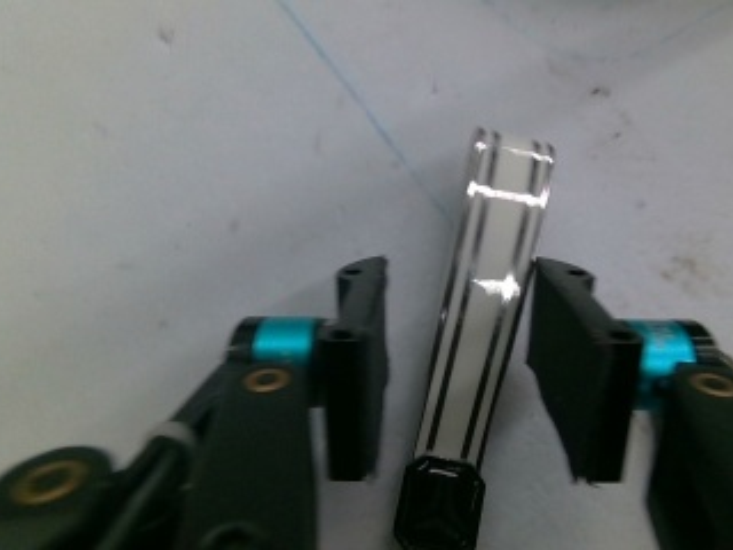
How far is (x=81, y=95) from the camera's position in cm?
12.9

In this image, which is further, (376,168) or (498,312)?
(376,168)

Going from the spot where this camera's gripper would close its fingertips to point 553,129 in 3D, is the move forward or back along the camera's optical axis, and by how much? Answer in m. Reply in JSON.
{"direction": "forward", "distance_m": 0.018}

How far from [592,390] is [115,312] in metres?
0.10

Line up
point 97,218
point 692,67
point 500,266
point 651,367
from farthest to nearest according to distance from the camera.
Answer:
point 692,67 > point 97,218 > point 500,266 > point 651,367

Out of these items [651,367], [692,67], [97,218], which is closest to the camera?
[651,367]

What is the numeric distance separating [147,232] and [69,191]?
21 mm

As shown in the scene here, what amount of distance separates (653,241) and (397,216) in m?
0.07

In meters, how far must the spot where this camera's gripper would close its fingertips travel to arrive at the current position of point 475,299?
0.01

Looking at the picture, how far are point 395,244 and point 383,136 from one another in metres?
0.03

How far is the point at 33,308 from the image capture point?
0.364ft

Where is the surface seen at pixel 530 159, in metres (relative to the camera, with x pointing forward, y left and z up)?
(0.108, -0.037, 0.026)

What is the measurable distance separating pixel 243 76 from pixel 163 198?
1.54 inches

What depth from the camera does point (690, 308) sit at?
0.372 feet

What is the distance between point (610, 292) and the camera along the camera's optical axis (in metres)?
0.11

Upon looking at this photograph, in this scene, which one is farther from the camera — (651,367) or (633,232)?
(633,232)

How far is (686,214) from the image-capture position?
12.2 cm

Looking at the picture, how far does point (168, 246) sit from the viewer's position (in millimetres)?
116

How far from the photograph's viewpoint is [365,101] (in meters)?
0.13

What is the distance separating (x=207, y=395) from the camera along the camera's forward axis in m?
0.07

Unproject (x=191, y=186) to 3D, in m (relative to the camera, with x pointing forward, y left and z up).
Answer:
(0.121, 0.041, 0.021)

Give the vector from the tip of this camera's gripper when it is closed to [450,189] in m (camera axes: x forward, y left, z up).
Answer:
(0.012, 0.000, 0.028)

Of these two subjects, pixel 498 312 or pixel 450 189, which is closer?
pixel 498 312

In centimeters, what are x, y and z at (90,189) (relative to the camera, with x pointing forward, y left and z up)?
(12.1, 6.4, 2.0)

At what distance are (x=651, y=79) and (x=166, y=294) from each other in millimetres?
142

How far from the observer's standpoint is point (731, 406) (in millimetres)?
59

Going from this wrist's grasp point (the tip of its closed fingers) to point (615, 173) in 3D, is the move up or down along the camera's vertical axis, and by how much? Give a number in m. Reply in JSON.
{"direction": "up", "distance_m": 0.033}
